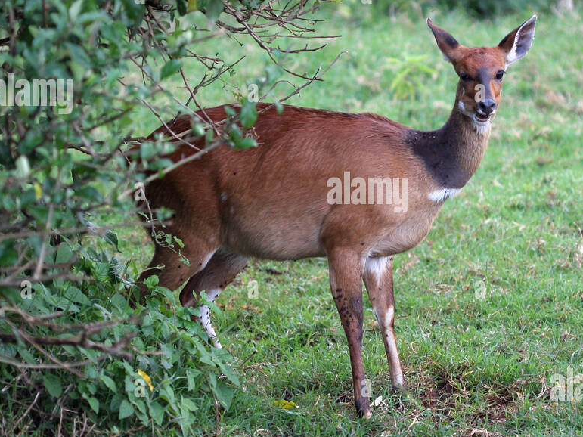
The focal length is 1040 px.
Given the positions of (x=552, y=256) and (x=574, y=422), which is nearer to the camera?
(x=574, y=422)

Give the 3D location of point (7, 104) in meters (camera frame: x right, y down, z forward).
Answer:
(-1.08, -0.43, 4.06)

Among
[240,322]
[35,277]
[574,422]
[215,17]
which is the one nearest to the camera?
[35,277]

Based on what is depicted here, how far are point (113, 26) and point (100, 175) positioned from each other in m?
0.56

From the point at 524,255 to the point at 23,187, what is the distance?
12.5 ft

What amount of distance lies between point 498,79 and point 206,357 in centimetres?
216

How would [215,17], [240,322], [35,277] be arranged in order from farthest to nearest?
[240,322]
[215,17]
[35,277]

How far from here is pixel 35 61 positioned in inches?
147

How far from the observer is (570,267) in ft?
22.1

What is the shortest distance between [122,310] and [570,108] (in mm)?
5730

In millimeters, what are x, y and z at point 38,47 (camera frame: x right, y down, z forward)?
(-878, -597, 3701)

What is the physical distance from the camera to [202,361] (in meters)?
5.00

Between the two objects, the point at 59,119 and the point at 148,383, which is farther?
the point at 148,383

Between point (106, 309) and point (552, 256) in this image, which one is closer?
point (106, 309)

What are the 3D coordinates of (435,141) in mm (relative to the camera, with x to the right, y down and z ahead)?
(789, -426, 5668)

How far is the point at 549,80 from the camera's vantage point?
9.89m

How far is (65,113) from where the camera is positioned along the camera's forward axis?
550 cm

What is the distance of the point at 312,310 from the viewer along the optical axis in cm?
664

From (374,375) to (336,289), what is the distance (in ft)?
2.18

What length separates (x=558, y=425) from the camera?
516cm

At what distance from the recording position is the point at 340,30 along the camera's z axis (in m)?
11.5

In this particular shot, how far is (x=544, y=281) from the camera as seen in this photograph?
656 centimetres

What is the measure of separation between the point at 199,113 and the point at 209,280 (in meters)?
1.04
